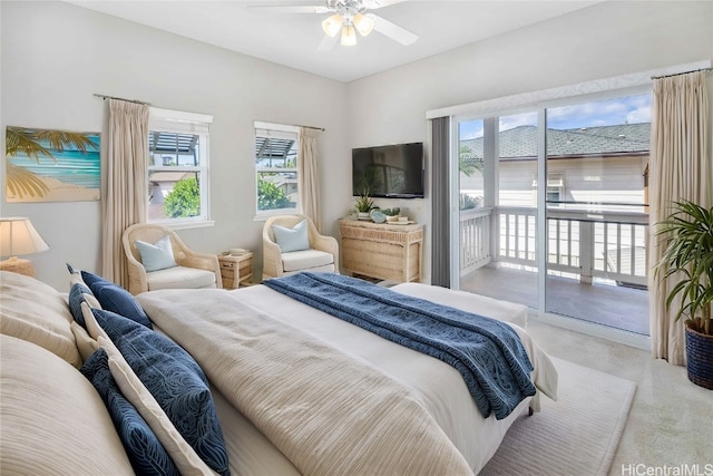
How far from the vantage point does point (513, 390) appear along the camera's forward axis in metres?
1.68

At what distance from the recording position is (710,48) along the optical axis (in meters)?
2.85

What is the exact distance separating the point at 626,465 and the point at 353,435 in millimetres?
1596

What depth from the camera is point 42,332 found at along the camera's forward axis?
3.93 ft

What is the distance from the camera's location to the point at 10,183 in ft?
10.3

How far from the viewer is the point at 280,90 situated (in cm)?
494

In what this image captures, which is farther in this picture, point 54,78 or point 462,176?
point 462,176

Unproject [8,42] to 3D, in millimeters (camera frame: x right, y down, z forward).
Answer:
(-2788, -1561, 3090)

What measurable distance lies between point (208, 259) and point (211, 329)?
2.31m

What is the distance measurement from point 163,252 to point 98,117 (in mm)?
1362

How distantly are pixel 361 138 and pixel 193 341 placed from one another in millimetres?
4433

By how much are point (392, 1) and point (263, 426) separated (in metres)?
2.61

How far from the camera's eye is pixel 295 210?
5320 mm

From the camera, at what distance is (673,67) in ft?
9.68

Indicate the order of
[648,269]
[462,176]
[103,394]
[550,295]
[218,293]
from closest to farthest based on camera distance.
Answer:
[103,394], [218,293], [648,269], [550,295], [462,176]

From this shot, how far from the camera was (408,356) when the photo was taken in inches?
63.7

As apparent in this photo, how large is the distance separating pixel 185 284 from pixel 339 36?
2.79m

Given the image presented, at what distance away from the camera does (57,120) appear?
3332 mm

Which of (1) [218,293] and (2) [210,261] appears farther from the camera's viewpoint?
(2) [210,261]

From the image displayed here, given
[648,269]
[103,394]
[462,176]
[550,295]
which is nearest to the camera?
[103,394]

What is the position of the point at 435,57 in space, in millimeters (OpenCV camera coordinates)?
(935, -2149, 4594)

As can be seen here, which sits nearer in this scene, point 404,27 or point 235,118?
point 404,27

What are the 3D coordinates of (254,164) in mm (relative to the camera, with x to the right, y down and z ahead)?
(-1262, -910, 4777)
